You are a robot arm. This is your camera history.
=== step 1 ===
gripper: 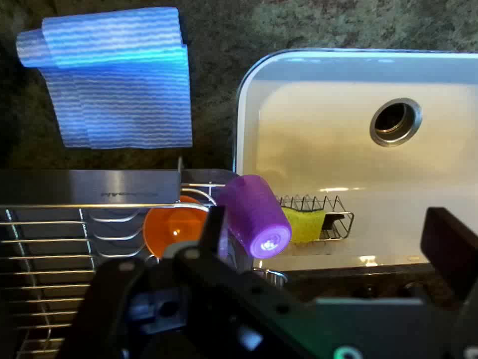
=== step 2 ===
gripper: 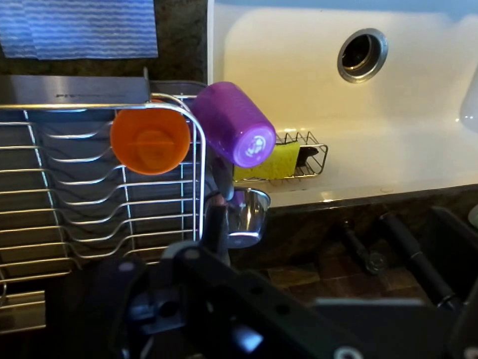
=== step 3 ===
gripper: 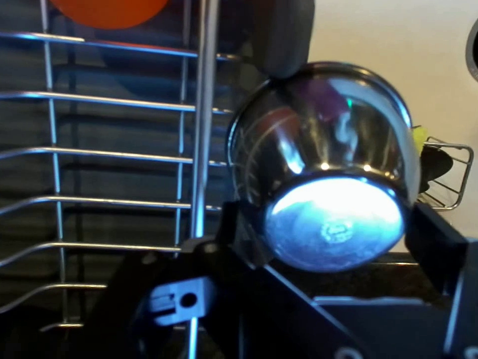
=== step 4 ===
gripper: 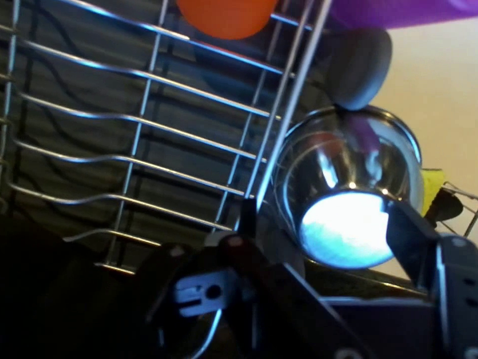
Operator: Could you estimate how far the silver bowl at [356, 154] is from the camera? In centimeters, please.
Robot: 17.9cm
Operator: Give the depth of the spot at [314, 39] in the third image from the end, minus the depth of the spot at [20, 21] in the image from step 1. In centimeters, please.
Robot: 30.9cm
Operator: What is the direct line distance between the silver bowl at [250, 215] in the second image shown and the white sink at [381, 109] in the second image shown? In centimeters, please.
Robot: 54.8cm
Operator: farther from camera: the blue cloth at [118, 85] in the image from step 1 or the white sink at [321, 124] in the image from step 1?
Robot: The white sink
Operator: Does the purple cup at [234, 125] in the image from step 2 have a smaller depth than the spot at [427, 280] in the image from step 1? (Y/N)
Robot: Y
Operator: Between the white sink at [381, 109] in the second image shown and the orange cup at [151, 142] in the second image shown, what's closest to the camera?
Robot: The orange cup
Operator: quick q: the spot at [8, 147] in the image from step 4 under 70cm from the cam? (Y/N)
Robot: Y
